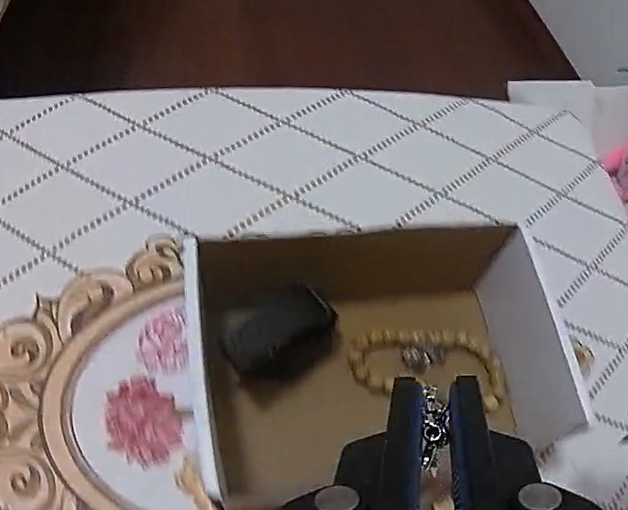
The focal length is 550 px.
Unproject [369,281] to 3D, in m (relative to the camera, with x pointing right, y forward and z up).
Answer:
(0.030, 0.299, -0.014)

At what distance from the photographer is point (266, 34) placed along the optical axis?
3.604 ft

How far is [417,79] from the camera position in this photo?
109.8 cm

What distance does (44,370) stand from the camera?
27.0 centimetres

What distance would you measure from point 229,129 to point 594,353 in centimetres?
29.0

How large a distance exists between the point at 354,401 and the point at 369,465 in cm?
18.5

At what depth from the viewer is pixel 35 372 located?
0.879ft

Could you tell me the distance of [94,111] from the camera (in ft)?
1.19

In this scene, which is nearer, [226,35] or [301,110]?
[301,110]

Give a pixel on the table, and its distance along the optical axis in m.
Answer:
(267, 144), 0.369 m

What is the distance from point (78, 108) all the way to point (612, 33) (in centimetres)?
101.6

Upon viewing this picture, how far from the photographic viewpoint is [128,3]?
3.601 feet

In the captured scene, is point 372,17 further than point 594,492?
Yes

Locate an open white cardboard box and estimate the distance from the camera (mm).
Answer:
[538,322], 260 mm

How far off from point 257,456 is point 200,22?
1045 mm

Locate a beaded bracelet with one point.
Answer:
(427,357)

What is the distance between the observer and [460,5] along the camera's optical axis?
1284 mm

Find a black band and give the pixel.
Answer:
(276, 330)

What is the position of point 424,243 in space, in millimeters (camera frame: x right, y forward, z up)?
(57, 277, 6)

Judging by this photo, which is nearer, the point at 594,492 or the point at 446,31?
the point at 594,492

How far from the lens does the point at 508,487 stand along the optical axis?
87mm
